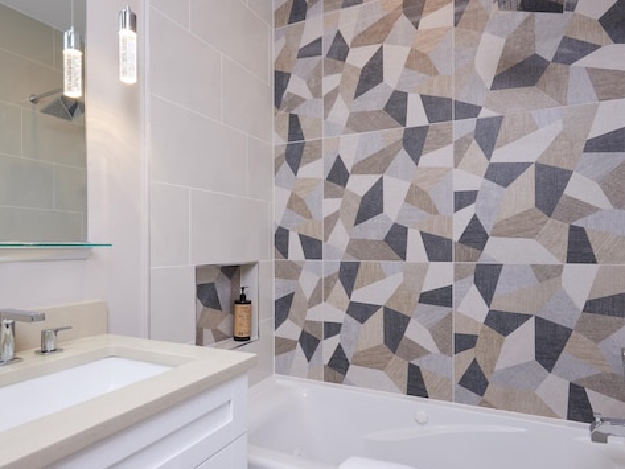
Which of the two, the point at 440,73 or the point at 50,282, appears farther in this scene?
the point at 440,73

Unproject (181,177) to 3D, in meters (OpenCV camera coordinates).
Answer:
(-0.49, -0.21, 1.56)

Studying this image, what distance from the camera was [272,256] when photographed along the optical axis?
2.16 metres

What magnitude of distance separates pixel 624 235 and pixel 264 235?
1458 mm

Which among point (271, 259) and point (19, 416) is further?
point (271, 259)

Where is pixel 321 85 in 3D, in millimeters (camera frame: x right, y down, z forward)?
(39, -728, 2104)

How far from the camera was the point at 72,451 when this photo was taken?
0.57 m

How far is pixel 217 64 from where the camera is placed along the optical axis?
178cm

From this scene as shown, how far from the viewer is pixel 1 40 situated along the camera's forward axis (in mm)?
1013

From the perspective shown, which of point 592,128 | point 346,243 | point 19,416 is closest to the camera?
point 19,416

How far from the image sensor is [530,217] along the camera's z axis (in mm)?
1745

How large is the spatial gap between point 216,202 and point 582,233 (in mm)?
1435

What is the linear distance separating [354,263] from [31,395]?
4.61ft

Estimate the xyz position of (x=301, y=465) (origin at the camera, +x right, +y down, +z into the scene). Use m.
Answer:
(-0.03, 0.69, 1.23)

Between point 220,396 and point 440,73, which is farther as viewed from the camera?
point 440,73

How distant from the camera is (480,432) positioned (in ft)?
5.59

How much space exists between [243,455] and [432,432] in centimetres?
105

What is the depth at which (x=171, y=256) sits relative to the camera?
1502mm

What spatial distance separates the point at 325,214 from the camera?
81.3 inches

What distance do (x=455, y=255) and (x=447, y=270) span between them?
7cm

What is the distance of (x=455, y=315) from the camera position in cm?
182

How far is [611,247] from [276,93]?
63.5 inches

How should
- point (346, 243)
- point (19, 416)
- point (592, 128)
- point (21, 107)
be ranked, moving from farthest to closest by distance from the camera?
1. point (346, 243)
2. point (592, 128)
3. point (21, 107)
4. point (19, 416)
